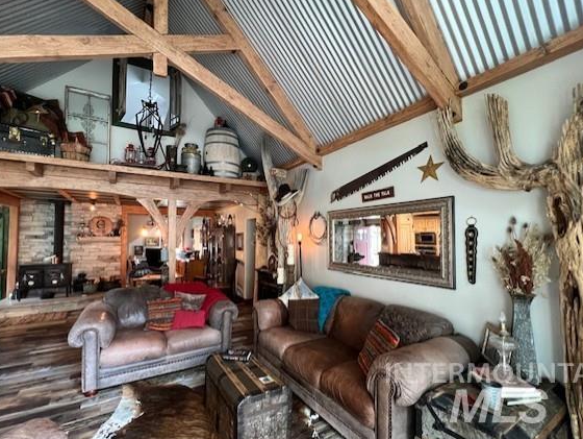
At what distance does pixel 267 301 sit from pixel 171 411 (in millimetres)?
1425

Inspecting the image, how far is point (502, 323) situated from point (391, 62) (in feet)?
7.40

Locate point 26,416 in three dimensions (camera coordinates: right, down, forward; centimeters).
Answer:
(-224, 167, 224)

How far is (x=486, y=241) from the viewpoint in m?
2.09

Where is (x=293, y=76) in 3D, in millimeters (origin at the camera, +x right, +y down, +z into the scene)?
(20, -1733, 3412)

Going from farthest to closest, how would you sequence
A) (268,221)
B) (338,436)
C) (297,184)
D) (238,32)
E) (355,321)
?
(268,221) → (297,184) → (238,32) → (355,321) → (338,436)

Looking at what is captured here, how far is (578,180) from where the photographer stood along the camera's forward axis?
1533mm

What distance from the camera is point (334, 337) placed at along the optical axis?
2909mm

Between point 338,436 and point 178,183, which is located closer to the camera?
point 338,436

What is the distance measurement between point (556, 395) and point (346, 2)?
10.5 ft

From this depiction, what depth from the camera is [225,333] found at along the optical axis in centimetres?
329

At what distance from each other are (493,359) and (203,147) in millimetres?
5275

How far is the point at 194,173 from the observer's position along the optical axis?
4.69 meters

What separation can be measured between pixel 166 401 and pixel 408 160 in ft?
10.8

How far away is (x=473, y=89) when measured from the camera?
2.19 m

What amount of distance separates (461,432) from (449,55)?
258 cm

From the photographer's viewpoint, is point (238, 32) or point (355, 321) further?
point (238, 32)

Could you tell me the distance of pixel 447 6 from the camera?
6.51 feet

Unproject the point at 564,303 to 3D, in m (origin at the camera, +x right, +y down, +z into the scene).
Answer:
(1.59, 0.50, 1.56)

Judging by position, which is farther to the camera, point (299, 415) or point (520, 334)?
point (299, 415)

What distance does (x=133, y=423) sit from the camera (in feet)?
7.10

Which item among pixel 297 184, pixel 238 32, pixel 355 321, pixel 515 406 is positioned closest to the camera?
pixel 515 406

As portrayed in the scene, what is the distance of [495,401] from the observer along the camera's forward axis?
144 cm
